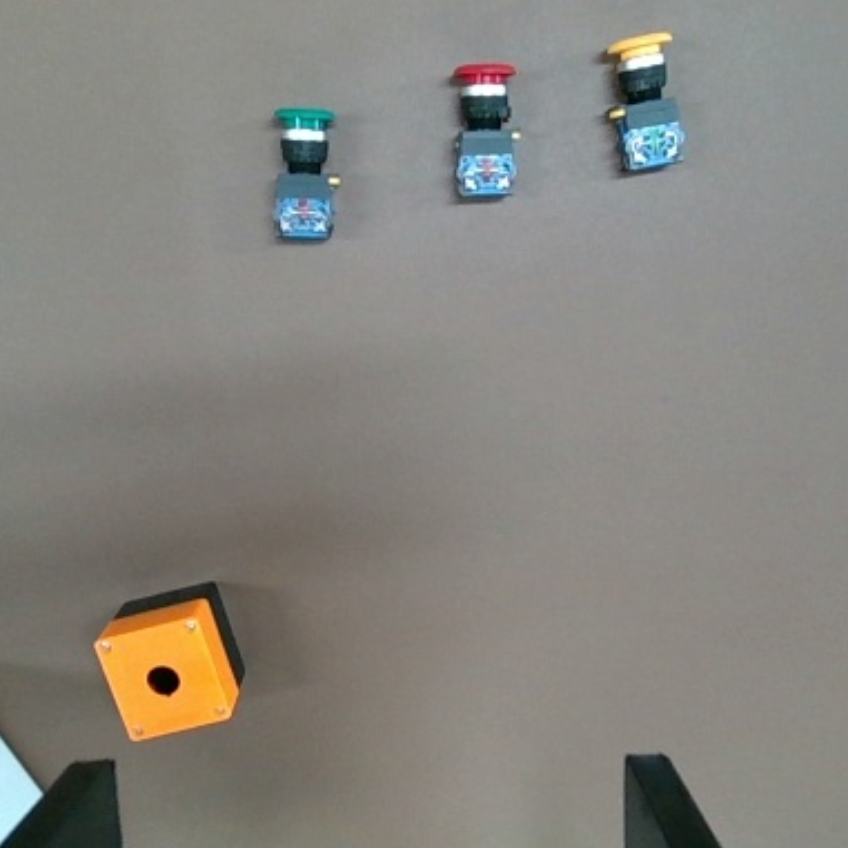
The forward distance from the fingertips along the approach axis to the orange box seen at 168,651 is 15.5 inches.
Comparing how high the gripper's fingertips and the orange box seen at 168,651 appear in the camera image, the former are lower.
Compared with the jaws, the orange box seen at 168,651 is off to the left.
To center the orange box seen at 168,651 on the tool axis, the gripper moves 6.2 inches to the left and 4.4 inches down.
